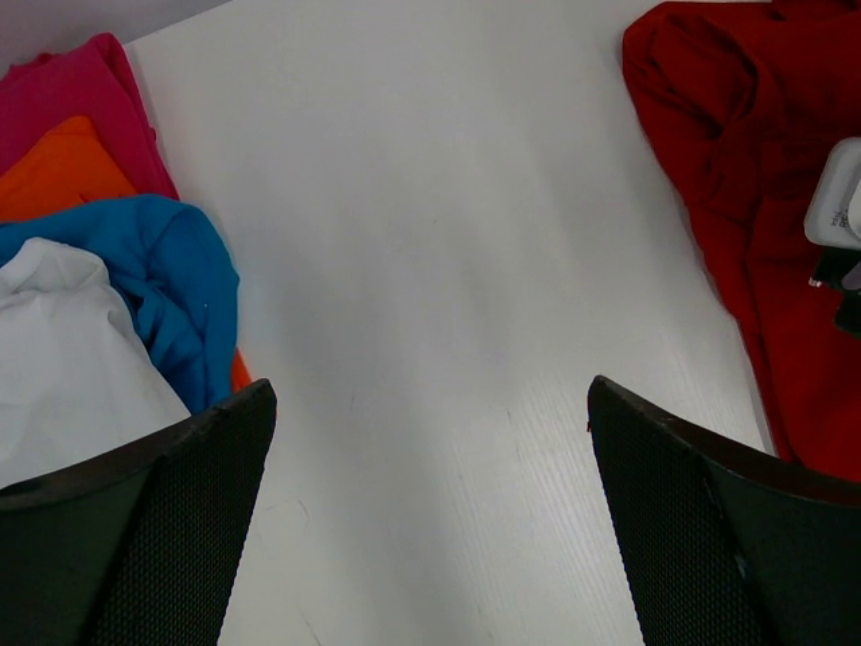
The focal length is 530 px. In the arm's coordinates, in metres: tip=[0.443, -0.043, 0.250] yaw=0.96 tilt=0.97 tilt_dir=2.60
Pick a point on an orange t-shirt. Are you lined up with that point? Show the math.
Orange t-shirt: pixel (67, 171)
Spot straight below the gripper: (465, 377)
Offset right in the picture ~ -0.281 m
Offset up in the picture ~ 0.148 m
Picture right, in the arm's axes = (cos(yaw), sin(yaw)) = (cos(0.96), sin(0.96)) = (0.574, 0.819)
Picture up, in the arm's axes = (-sin(yaw), cos(yaw)) = (-0.819, 0.574)
Move = offset right * picture right + offset up * picture up = -0.281 * (0.574, 0.819) + 0.148 * (-0.819, 0.574) = (-0.283, -0.145) m
Target = tip + move = (0.443, -0.043) + (-0.283, -0.145) = (0.160, -0.188) m
Length of the move = sqrt((-0.283)**2 + (-0.145)**2) = 0.318 m
Lined up (within 0.02 m)? 0.318 >= 0.02, so no
